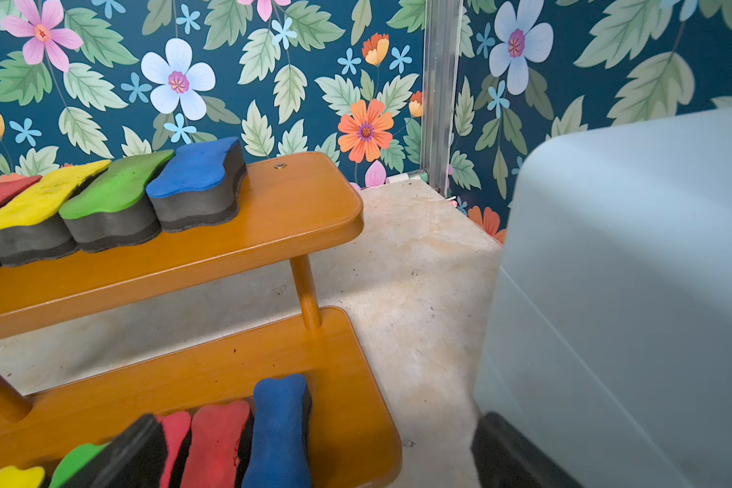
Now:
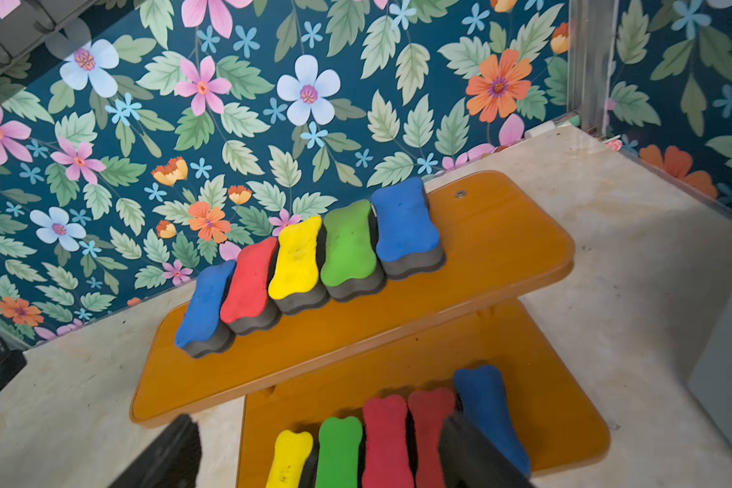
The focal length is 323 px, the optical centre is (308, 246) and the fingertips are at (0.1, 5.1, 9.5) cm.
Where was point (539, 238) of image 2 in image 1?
[334, 201]
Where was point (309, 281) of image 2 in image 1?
[41, 214]
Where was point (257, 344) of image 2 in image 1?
out of view
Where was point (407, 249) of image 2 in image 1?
[182, 186]
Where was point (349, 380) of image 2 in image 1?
[136, 398]
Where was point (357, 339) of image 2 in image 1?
[82, 290]
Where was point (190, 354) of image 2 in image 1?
out of view
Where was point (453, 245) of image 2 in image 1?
[251, 203]
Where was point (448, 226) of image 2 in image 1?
[255, 189]
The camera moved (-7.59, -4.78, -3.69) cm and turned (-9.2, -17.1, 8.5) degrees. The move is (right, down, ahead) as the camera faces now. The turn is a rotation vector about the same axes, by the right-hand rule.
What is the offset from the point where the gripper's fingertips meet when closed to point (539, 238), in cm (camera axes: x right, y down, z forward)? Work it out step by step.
Match in image 1: (334, 201)
Lens distortion: small
With the camera's turn undone = (334, 201) rotated by (9.2, 17.1, -8.5) degrees = (427, 129)
Parallax in x = 427 - 539 = -112 px
Pixels from centre = 427 - 308 = 119 px
Depth = (focal length · move right - pixels from centre · move ahead) / parallax = (323 · (-7.59) - 119 · (-3.69)) / (-112) = (-2451.57 - (-439.11)) / (-112) = -2012.46 / (-112) = 18.0 cm
Right of the camera = (x - centre x) · depth / focal length = (539 - 308) · 18.0 / 323 = 12.9 cm
Down from the camera = (y - centre y) · depth / focal length = (238 - 246) · 18.0 / 323 = -0.4 cm
Offset = (right, down, depth) - fingertips = (12.9, -0.4, 18.0) - (0.1, 5.1, 9.5) = (12.8, -5.5, 8.5) cm
Between the fingers? no
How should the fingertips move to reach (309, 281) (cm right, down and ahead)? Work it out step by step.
Match in image 1: (41, 214)
Lens distortion: small
With the camera's turn undone = (41, 214) rotated by (9.2, 17.1, -8.5) degrees = (166, 198)
Parallax in x = 166 - 309 = -143 px
Pixels from centre = 166 - 308 = -142 px
Depth = (focal length · move right - pixels from centre · move ahead) / parallax = (323 · (-7.59) - (-142) · (-3.69)) / (-143) = (-2451.57 - 523.98) / (-143) = -2975.55 / (-143) = 20.8 cm
Right of the camera = (x - centre x) · depth / focal length = (309 - 308) · 20.8 / 323 = 0.1 cm
Down from the camera = (y - centre y) · depth / focal length = (281 - 246) · 20.8 / 323 = 2.3 cm
Offset = (right, down, depth) - fingertips = (0.1, 2.3, 20.8) - (0.1, 5.1, 9.5) = (0.0, -2.8, 11.3) cm
Between the fingers? no
